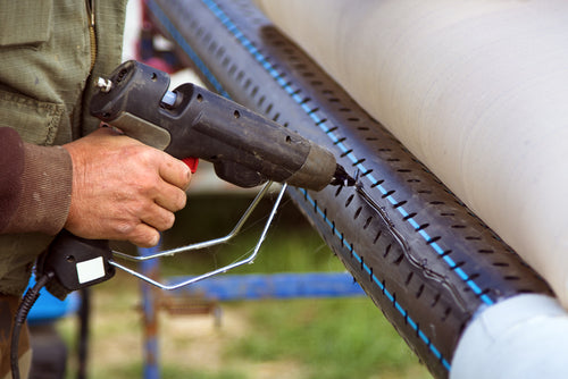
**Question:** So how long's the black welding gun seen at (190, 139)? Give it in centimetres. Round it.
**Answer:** Looks like 28 centimetres.

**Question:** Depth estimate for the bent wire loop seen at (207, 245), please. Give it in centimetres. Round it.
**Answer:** Looks like 118 centimetres.

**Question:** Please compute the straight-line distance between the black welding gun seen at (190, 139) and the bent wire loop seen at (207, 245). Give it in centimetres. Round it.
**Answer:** About 13 centimetres apart.

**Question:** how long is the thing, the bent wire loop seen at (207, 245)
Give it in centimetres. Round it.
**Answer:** Probably 18 centimetres.

